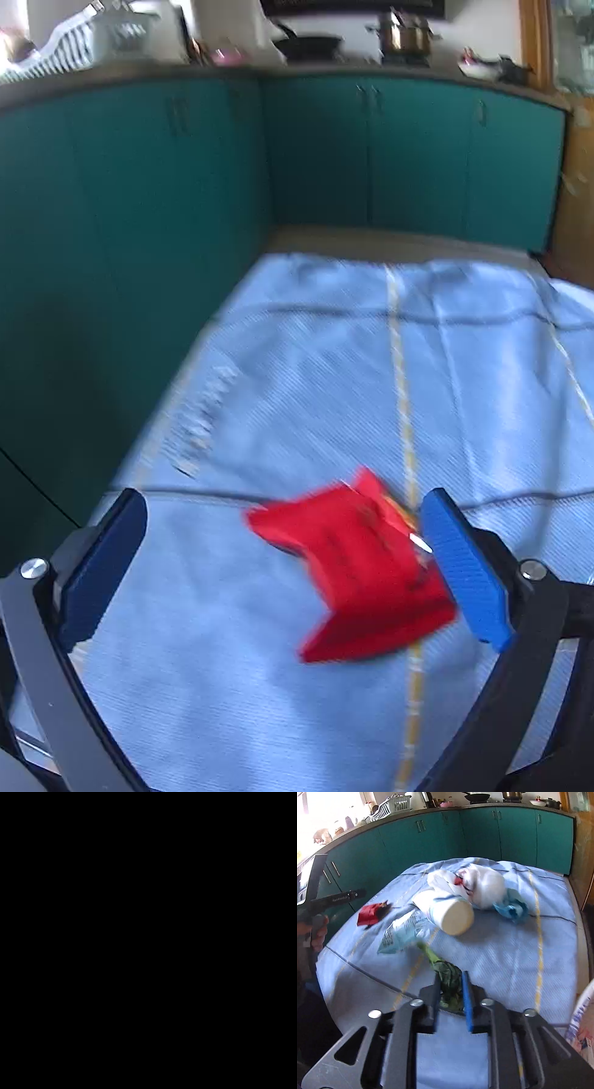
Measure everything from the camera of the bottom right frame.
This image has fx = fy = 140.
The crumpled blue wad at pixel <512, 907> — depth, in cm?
Approximately 16.5 centimetres
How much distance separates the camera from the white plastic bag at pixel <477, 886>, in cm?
Approximately 17.6 centimetres
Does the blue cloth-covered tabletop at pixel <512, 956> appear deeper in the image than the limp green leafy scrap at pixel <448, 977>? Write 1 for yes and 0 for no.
1
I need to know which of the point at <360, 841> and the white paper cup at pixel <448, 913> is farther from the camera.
The point at <360, 841>
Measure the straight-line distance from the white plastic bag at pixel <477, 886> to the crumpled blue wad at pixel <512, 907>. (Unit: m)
Approximately 0.054 metres
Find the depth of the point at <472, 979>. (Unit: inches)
Approximately 6.1 inches
